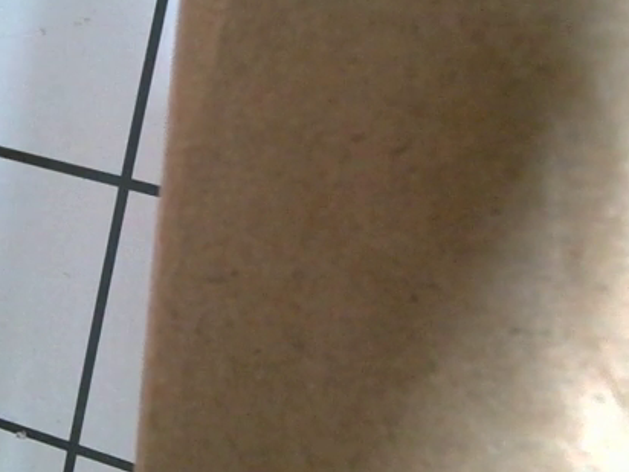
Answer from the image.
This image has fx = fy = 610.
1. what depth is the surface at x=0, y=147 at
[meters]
0.207 meters.
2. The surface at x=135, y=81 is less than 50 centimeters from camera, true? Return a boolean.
True
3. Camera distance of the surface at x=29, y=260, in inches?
8.3 inches.
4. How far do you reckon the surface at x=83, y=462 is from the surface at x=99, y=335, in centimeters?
4.9 centimeters.
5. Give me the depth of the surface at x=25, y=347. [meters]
0.213 meters.
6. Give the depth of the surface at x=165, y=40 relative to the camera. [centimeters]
19.7 centimeters.
